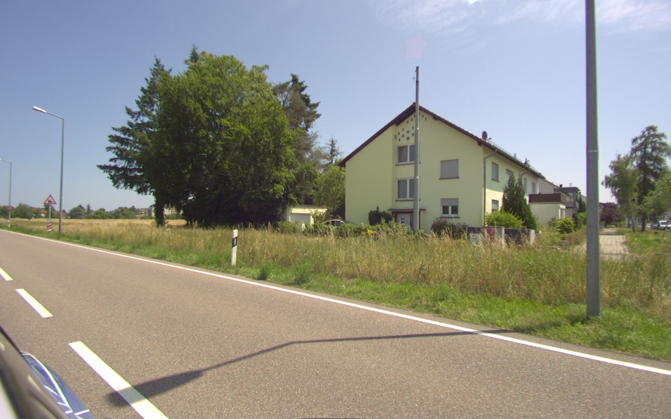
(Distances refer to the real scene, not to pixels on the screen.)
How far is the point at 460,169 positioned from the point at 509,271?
64.2ft

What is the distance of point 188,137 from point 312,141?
17060mm

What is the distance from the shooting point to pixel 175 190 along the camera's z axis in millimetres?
32680

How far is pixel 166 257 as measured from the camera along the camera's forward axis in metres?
11.9

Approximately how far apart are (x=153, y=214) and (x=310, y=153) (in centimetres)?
2268

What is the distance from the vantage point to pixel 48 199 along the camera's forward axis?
27354 mm

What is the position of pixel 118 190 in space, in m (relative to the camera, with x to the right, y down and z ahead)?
(-26.40, -2.14, 43.57)

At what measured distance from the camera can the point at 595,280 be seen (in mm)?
4606

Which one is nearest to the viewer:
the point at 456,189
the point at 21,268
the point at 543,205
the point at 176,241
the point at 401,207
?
the point at 21,268

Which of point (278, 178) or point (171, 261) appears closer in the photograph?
point (171, 261)

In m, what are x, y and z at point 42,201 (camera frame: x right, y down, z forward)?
(-22.39, -0.47, 27.11)

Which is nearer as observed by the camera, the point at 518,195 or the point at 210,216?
the point at 518,195

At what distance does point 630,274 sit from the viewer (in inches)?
201

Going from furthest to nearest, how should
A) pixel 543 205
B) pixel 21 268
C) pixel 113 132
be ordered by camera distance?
pixel 113 132 → pixel 543 205 → pixel 21 268

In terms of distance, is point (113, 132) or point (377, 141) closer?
point (377, 141)

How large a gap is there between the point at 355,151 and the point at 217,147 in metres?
12.4

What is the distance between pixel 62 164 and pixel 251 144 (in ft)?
43.3

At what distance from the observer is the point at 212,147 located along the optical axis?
1344 inches

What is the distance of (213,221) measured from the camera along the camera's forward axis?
115 ft

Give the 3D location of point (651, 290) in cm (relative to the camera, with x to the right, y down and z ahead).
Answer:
(469, 116, 508)

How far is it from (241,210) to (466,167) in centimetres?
2046

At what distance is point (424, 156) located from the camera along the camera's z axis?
2614 centimetres

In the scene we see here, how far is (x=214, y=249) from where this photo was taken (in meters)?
12.4
